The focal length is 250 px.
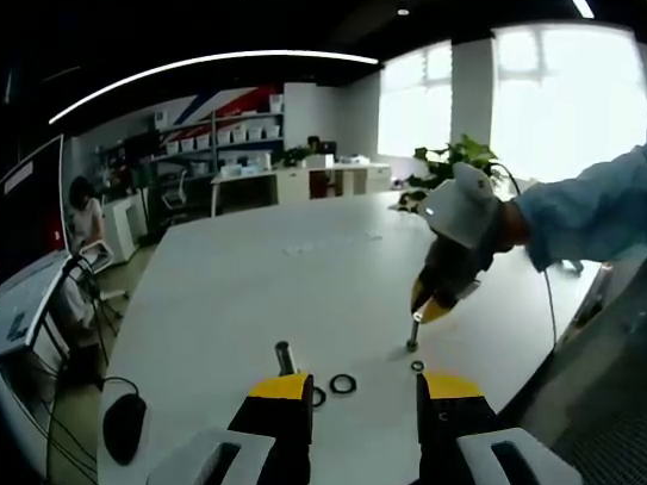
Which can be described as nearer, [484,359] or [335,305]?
[484,359]

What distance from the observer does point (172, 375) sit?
11.66 inches

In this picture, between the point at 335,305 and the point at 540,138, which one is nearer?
the point at 335,305

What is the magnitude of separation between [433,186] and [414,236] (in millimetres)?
305

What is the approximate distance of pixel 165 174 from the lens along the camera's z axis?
464.9 centimetres

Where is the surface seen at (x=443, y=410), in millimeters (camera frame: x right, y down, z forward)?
(39, 56, 63)

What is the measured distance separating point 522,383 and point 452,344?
13.2cm

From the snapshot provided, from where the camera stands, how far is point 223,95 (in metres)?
4.802

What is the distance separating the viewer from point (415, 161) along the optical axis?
3.720m

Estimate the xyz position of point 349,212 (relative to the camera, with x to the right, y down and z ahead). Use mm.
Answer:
(107, -124, 1034)

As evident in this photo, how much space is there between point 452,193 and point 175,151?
578.9 cm

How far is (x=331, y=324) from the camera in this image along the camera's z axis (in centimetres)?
40.5

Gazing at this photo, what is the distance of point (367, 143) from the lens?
4931 millimetres

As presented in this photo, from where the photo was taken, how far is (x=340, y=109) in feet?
18.534

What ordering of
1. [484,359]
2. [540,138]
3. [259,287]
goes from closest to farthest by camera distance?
[484,359]
[259,287]
[540,138]

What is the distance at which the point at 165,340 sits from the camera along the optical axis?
37.0cm

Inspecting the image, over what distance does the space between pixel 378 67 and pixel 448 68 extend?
194.0cm

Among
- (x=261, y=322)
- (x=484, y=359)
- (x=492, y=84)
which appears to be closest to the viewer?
(x=484, y=359)

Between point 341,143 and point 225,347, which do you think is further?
point 341,143

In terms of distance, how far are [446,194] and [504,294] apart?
372 millimetres

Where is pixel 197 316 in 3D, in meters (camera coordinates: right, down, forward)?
(-0.254, 0.137, 0.437)

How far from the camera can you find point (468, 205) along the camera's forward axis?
0.205 meters

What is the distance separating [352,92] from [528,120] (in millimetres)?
4350
